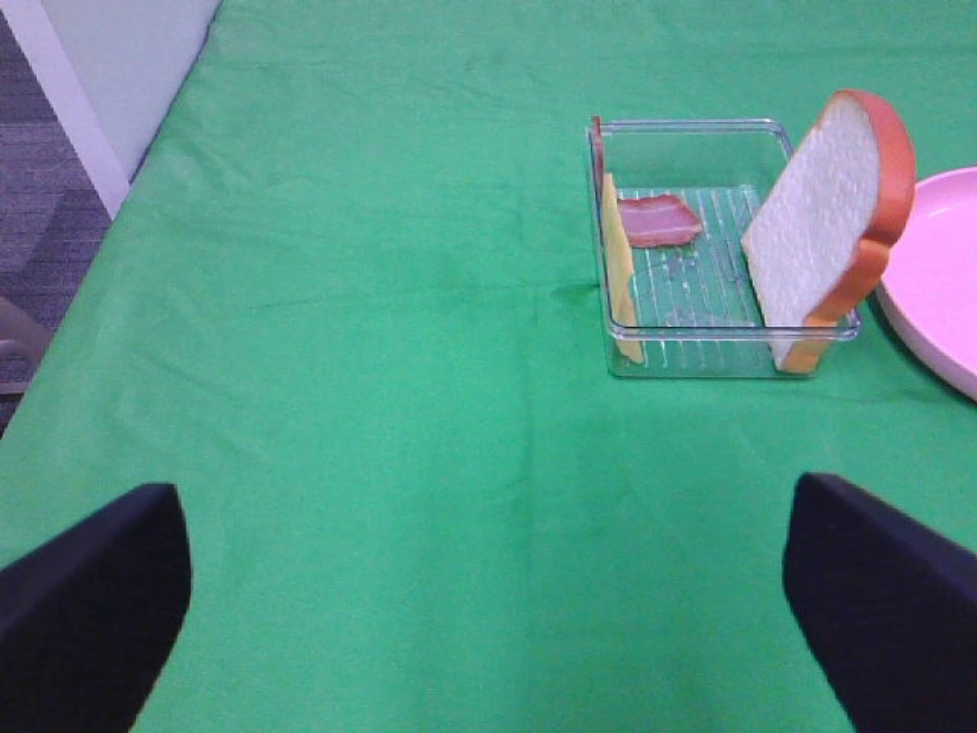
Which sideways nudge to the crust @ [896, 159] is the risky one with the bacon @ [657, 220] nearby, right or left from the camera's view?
left
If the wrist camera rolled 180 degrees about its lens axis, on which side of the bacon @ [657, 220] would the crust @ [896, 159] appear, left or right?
left
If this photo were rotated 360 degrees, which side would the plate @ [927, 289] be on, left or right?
right
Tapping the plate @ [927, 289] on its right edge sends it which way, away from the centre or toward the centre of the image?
toward the centre
